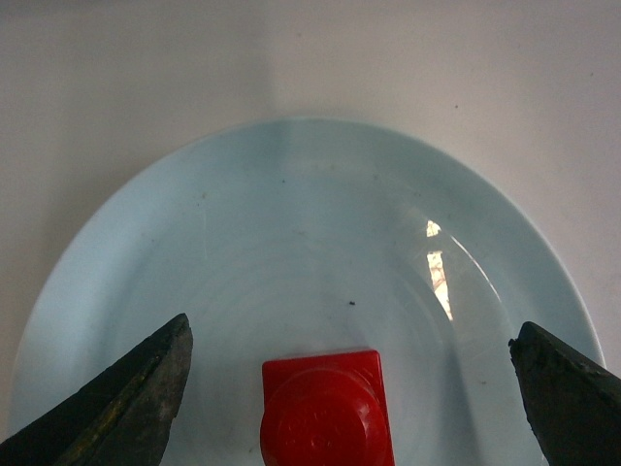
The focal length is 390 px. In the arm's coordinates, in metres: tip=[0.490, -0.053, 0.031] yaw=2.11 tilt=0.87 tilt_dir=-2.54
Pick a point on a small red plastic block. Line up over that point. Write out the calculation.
Small red plastic block: at (327, 409)
Where the gripper would land: (352, 339)
Offset right in the picture ≈ -0.005 m
Offset up in the picture ≈ -0.018 m
Picture right, in the arm's axes = (cos(yaw), sin(yaw)) = (cos(2.11), sin(2.11)) = (-0.513, 0.858)
Picture up, in the arm's axes = (-sin(yaw), cos(yaw)) = (-0.858, -0.513)
Move = offset right × picture right + offset up × picture up = -0.005 × (-0.513, 0.858) + (-0.018) × (-0.858, -0.513) = (0.018, 0.005) m
Goal = tip + move = (0.490, -0.053) + (0.018, 0.005) = (0.508, -0.048) m
Distance to move = √(0.018² + 0.005²) = 0.019 m
Lined up already (within 0.02 m)? 0.019 < 0.02, so yes
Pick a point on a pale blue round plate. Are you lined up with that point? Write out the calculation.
Pale blue round plate: at (292, 223)
Where the gripper would land: (352, 339)
Offset right in the picture ≈ -0.021 m
Offset up in the picture ≈ 0.042 m
Picture right, in the arm's axes = (cos(yaw), sin(yaw)) = (cos(2.11), sin(2.11)) = (-0.513, 0.858)
Picture up, in the arm's axes = (-sin(yaw), cos(yaw)) = (-0.858, -0.513)
Move = offset right × picture right + offset up × picture up = -0.021 × (-0.513, 0.858) + 0.042 × (-0.858, -0.513) = (-0.025, -0.040) m
Goal = tip + move = (0.490, -0.053) + (-0.025, -0.040) = (0.465, -0.093) m
Distance to move = √((-0.025)² + (-0.040)²) = 0.047 m
Lined up (within 0.02 m)? 0.047 ≥ 0.02, so no
